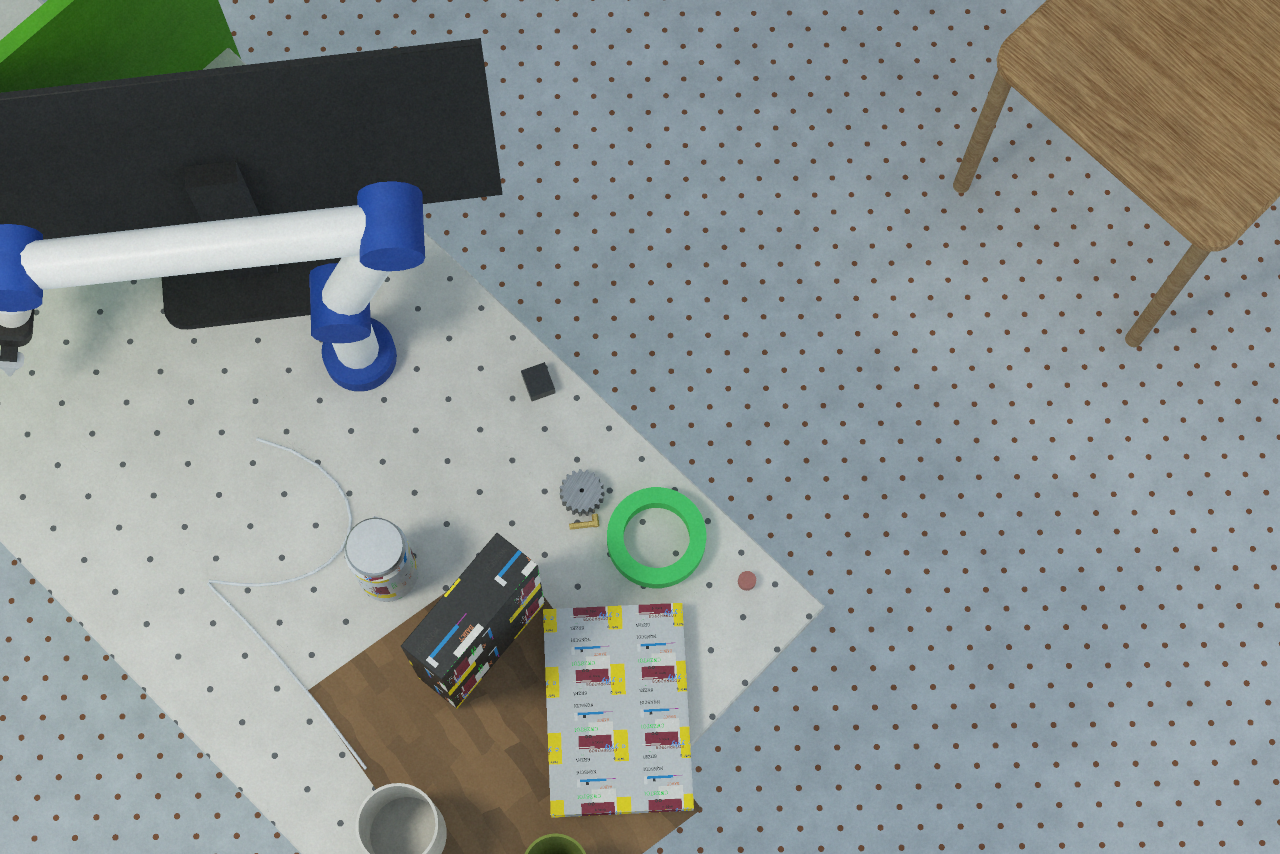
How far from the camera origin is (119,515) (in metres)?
2.354

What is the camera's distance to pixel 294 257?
2025mm

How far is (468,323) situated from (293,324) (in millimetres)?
206

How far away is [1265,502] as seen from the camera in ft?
10.699

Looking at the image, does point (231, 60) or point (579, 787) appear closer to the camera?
point (579, 787)

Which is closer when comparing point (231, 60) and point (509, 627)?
point (509, 627)

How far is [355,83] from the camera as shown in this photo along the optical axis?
2045 millimetres

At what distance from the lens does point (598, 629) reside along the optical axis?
7.527 ft

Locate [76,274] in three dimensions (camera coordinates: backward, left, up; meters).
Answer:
(-2.033, 0.558, 0.151)

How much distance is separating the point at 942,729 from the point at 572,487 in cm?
105.1

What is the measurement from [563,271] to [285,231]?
4.483ft

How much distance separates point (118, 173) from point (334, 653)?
22.83 inches

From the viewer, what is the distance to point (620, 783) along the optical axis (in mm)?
2246

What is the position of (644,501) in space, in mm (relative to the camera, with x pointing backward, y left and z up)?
(-2339, -5, -85)

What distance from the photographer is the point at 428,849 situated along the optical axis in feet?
7.022

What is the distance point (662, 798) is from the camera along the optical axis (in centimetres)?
224.2

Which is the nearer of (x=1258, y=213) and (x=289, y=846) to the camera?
(x=1258, y=213)
